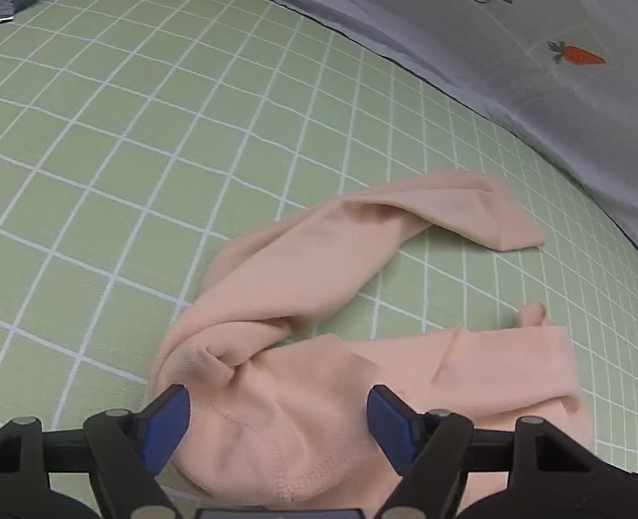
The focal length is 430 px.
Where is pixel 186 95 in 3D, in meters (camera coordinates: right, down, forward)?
(-0.098, -0.127, 0.297)

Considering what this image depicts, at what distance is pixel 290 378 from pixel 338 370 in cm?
2.1

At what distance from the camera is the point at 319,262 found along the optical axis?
22.6 centimetres

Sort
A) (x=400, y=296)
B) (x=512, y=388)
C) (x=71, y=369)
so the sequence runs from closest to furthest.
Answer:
(x=71, y=369) < (x=512, y=388) < (x=400, y=296)

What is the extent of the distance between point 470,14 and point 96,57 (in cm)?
40.6

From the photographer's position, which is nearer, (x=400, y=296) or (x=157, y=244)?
(x=157, y=244)

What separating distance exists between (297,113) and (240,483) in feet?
0.93

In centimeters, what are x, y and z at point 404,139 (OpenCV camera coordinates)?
(8.2, -11.4, 38.8)

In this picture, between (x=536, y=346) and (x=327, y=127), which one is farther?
(x=327, y=127)

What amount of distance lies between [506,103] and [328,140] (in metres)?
0.32

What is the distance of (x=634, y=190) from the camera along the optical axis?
54.1 centimetres

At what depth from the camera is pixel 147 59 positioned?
30.1 centimetres

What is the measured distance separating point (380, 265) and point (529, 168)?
13.87 inches

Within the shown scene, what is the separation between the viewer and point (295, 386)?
173 millimetres

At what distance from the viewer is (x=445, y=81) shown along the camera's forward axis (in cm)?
48.8

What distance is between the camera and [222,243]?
0.813 feet

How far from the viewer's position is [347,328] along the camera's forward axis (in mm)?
258

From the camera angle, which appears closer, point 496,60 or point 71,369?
point 71,369

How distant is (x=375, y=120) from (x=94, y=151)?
0.25 m

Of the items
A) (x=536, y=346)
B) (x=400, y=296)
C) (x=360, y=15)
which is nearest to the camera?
(x=536, y=346)

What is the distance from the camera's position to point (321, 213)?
25.6 cm

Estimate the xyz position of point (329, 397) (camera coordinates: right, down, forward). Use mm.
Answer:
(5, 57, 170)

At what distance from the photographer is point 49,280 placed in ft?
0.63
